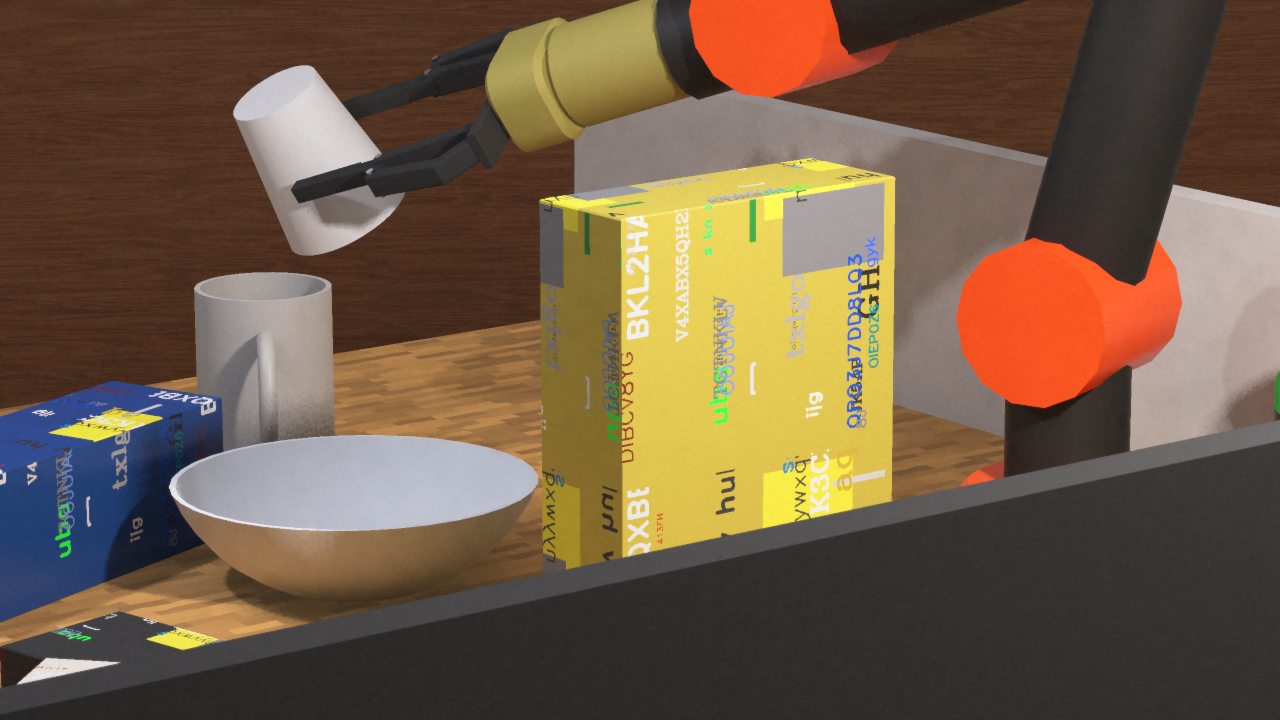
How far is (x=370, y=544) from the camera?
77.12 inches

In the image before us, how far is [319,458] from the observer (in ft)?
6.965

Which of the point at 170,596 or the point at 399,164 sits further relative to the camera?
the point at 399,164

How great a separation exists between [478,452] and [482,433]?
0.759 ft

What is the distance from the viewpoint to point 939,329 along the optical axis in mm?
2357

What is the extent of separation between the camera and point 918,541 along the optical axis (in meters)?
1.251

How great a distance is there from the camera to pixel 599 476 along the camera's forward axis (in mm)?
1815

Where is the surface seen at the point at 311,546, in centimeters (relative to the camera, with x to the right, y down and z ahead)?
(-15.8, 9.0, 196.0)

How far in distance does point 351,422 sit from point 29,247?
2613mm

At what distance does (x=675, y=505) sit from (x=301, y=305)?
1.323 ft

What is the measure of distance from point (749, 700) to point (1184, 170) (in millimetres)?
3835

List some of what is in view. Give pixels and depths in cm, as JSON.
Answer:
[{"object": "box", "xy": [714, 356], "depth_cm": 182.2}, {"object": "cup", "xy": [306, 146], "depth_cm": 227.5}]

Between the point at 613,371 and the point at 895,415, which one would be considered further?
the point at 895,415

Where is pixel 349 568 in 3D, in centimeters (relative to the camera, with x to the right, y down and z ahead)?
(-14.0, 10.1, 197.0)

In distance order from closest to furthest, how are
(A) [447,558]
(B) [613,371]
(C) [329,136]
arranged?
(B) [613,371]
(A) [447,558]
(C) [329,136]

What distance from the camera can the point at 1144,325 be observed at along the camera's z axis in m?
2.053

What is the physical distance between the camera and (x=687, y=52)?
2.160 metres

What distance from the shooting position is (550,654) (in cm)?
117.3
